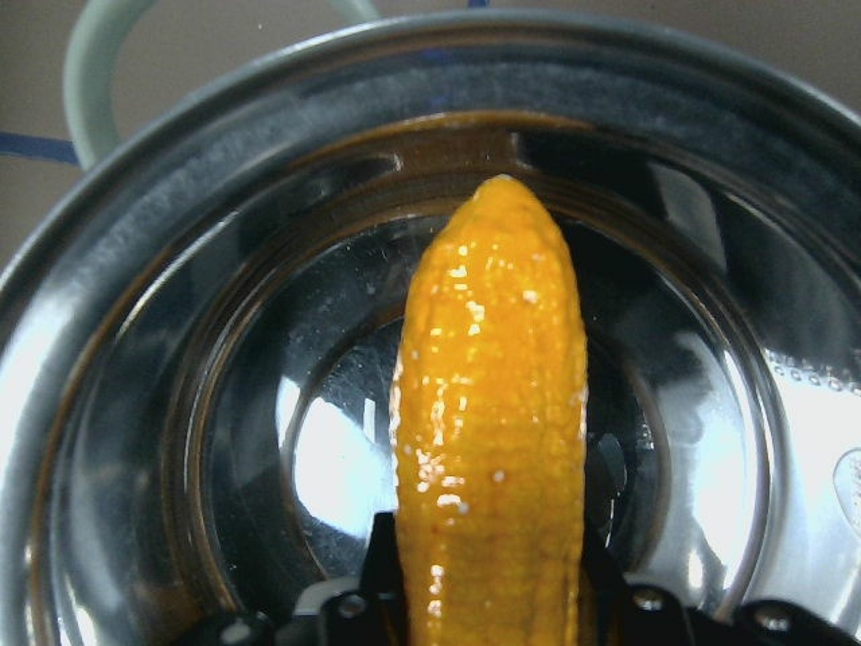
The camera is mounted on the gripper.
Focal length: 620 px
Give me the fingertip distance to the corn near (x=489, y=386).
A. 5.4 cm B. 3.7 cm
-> A. 5.4 cm
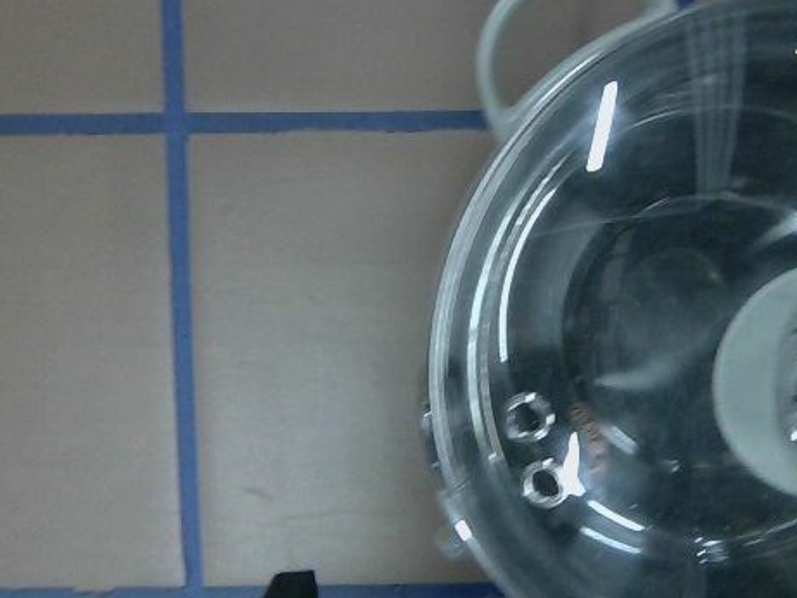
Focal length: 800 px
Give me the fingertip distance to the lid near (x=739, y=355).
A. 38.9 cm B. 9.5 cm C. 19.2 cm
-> B. 9.5 cm
